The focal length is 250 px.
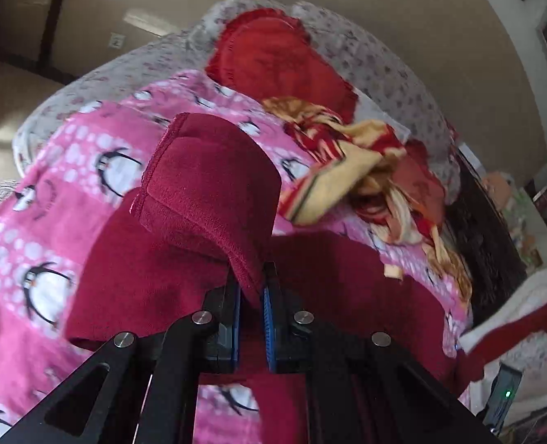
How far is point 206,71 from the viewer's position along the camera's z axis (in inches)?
21.79

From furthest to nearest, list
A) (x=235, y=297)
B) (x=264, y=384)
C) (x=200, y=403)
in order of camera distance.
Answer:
(x=264, y=384), (x=200, y=403), (x=235, y=297)

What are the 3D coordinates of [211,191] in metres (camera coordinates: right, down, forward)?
(-0.025, -0.012, 0.098)

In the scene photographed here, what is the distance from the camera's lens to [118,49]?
0.877 meters

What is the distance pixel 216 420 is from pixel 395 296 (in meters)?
0.270

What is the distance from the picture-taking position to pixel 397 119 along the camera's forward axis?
2.680 ft

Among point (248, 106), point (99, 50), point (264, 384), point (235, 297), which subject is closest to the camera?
point (235, 297)

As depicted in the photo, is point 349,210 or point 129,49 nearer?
point 349,210

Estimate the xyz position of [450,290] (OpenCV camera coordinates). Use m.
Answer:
(0.538, 0.209, 0.607)

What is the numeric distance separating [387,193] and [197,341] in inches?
15.79

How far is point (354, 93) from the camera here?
0.679 meters

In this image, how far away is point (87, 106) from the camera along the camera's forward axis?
0.203 meters

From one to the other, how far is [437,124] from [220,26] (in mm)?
917

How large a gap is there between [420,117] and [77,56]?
5.689 ft

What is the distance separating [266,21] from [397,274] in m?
0.738

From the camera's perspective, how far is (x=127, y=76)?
375 millimetres

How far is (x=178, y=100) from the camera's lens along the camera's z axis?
36.4 centimetres

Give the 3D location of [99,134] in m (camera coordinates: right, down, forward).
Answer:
(-0.176, -0.089, 0.201)

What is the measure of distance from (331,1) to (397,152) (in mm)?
828

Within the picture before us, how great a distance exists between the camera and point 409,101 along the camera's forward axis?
788mm

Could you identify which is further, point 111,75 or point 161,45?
point 161,45

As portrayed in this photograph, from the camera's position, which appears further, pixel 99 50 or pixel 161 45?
pixel 99 50

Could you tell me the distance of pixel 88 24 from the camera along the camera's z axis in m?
0.722
